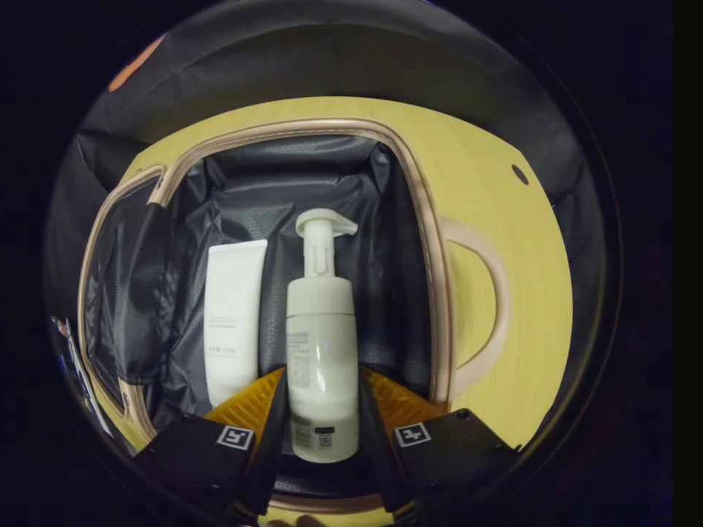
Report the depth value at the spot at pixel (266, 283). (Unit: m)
Looks like 0.191 m.
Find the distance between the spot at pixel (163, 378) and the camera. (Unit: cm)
It's 14.8 cm away.
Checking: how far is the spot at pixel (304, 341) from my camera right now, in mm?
Around 105 mm.
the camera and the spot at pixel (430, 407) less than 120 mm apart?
Yes
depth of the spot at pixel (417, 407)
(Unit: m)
About 0.083 m.
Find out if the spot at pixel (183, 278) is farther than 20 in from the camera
No
